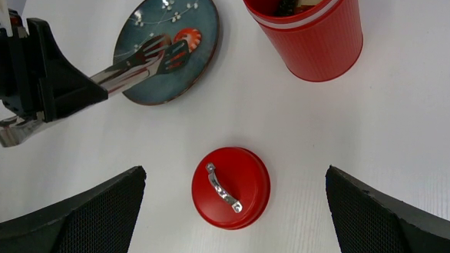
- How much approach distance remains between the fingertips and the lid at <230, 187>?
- The lid at <230, 187> is 11.1 cm ahead.
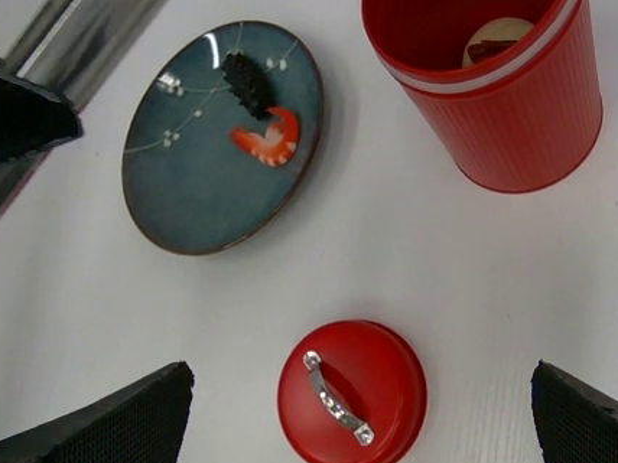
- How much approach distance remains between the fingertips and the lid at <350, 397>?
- The lid at <350, 397> is 11.1 cm ahead.
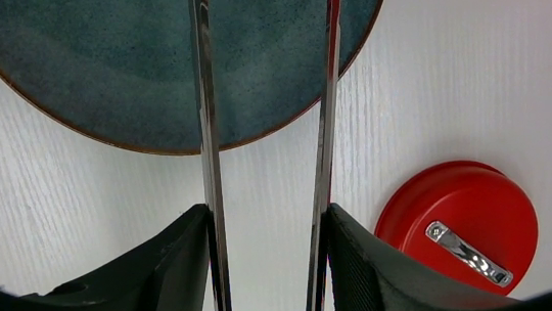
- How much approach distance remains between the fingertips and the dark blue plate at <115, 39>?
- The dark blue plate at <115, 39> is 9.7 cm ahead.
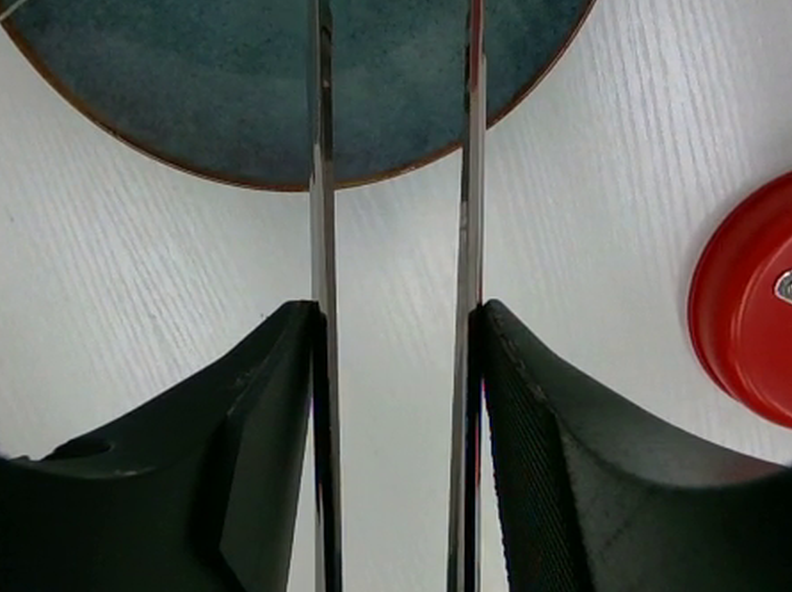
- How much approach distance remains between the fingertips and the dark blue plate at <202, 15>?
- The dark blue plate at <202, 15> is 12.5 cm ahead.
